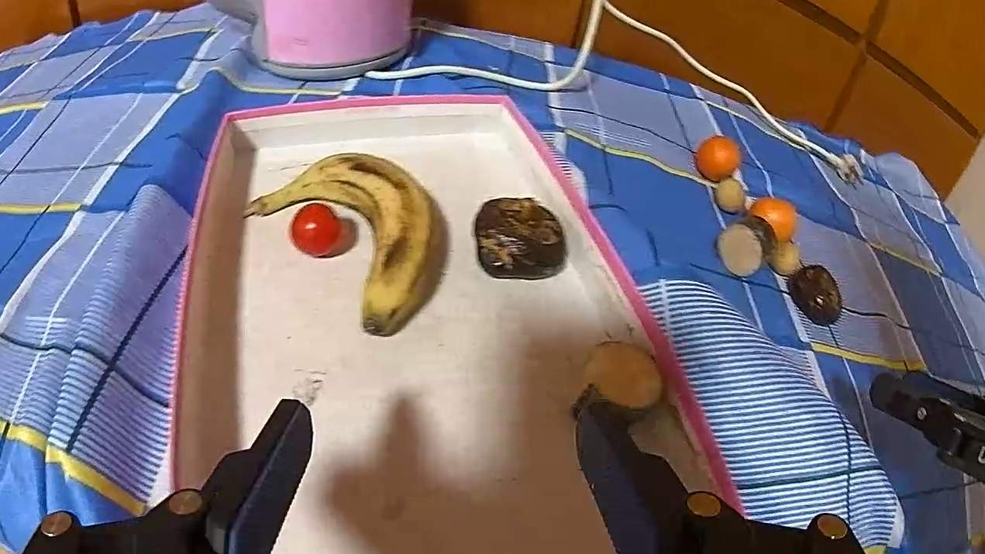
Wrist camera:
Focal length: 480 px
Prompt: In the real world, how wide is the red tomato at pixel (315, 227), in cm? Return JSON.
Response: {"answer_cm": 2.4}

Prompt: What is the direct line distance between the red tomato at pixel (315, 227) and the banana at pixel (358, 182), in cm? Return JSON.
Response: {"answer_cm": 3.7}

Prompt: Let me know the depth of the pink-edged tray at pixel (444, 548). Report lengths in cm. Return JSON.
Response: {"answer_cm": 14.7}

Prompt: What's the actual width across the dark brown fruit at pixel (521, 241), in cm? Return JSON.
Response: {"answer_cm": 4.3}

